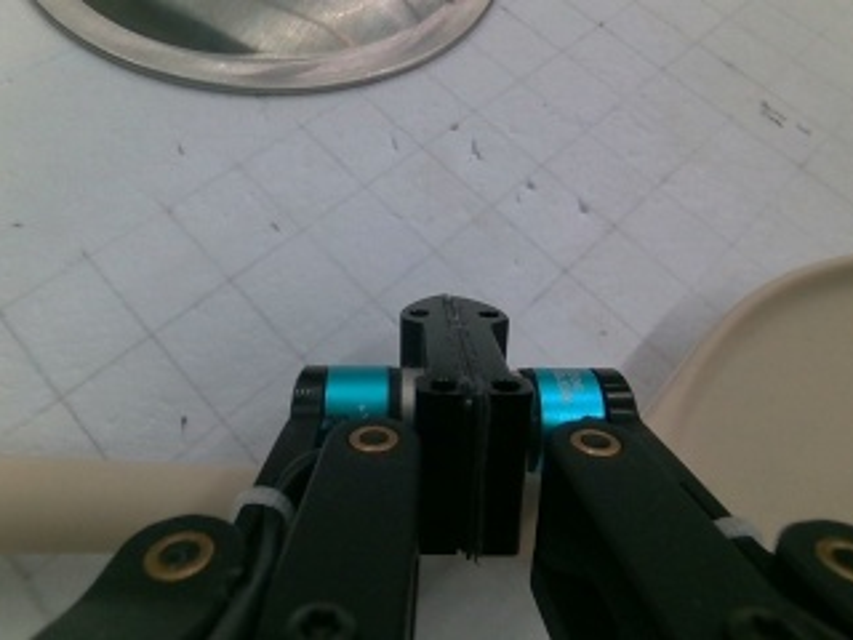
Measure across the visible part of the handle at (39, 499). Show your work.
Actual size ≈ 1.4 cm
Opposite edges: (39, 457), (39, 553)
Size in pixels = 553 - 457 = 96 px
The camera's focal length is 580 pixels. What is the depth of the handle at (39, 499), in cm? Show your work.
Distance = focal length × actual size / size in pixels = 580 × 1.4 / 96 = 8.5 cm
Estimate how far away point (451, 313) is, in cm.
9.5
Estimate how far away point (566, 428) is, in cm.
7.2
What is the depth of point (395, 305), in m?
0.125
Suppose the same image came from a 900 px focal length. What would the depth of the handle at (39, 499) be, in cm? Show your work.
Distance = focal length × actual size / size in pixels = 900 × 1.4 / 96 = 13.1 cm
